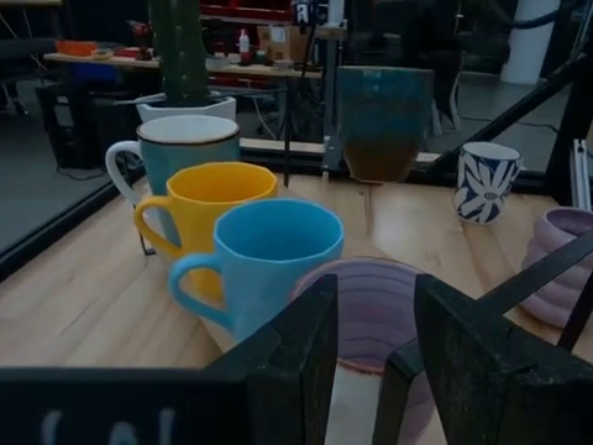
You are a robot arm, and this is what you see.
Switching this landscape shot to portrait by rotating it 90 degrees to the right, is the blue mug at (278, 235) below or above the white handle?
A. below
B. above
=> A
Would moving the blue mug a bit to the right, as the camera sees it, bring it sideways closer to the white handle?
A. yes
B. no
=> B
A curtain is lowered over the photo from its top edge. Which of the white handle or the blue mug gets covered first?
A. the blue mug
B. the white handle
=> B
